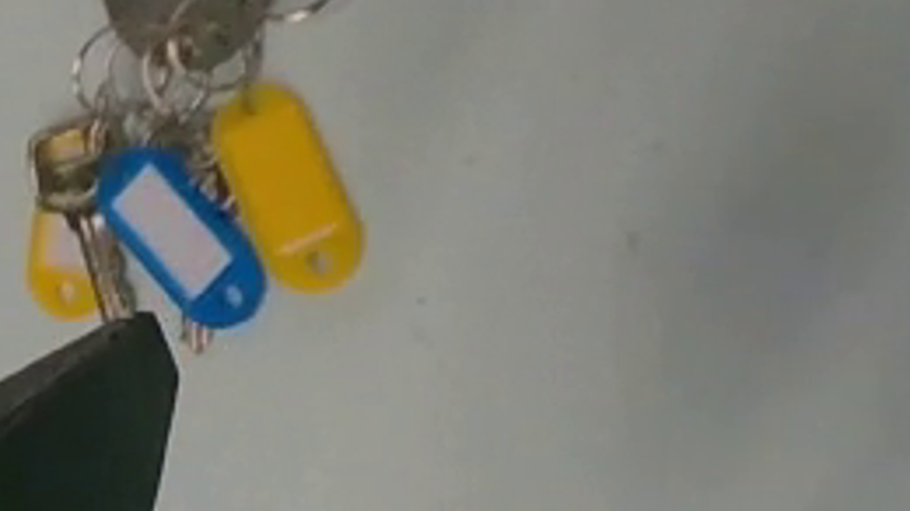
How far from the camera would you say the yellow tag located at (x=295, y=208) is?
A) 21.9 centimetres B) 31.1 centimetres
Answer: B) 31.1 centimetres
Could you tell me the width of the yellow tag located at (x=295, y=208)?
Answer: 2.4 centimetres
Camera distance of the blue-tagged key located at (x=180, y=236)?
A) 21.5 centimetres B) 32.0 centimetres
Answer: B) 32.0 centimetres
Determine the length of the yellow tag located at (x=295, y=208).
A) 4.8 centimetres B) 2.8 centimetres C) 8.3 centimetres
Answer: A) 4.8 centimetres
